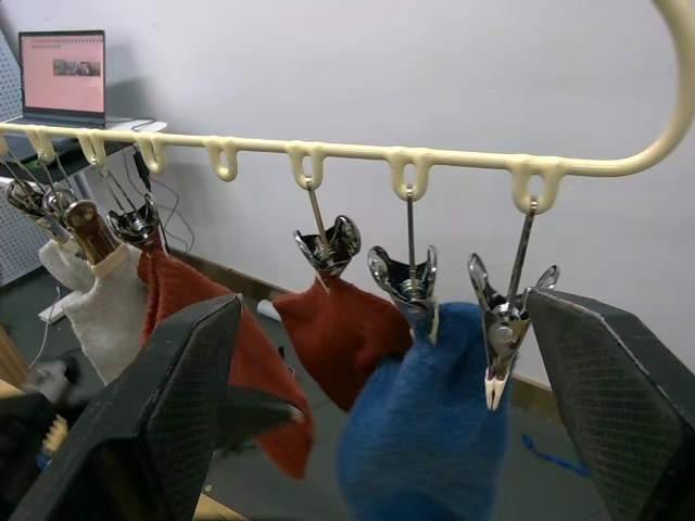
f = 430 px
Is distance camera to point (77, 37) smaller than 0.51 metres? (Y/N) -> N
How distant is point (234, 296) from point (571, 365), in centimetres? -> I'd say 7.8 centimetres.
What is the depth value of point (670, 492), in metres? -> I'd say 0.061 metres.
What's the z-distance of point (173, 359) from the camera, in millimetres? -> About 72 millimetres from the camera.
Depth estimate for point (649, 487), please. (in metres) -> It's about 0.064 metres away.
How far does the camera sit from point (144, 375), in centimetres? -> 6.9 centimetres.
